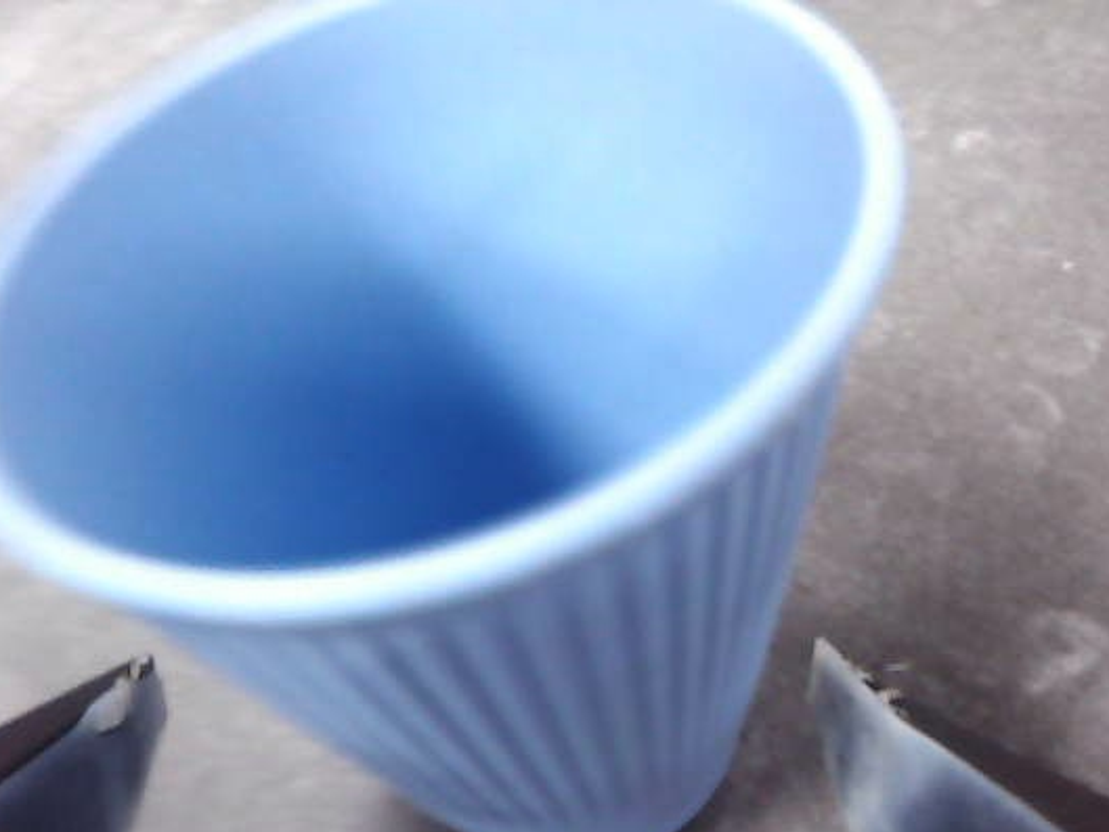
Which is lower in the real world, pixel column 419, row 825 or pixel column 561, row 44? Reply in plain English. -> Pixel column 419, row 825 is lower.
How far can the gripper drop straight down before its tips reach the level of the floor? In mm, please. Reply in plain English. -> The drop is 35mm.
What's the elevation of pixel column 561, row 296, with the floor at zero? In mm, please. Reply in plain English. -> It's 69mm up.
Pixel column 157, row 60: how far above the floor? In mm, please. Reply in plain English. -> It's 0mm up.
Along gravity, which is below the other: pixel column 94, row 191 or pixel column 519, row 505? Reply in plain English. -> It's pixel column 519, row 505.
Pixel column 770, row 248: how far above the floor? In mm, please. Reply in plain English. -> It's 88mm up.
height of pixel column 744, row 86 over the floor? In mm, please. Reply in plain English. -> Its height is 101mm.
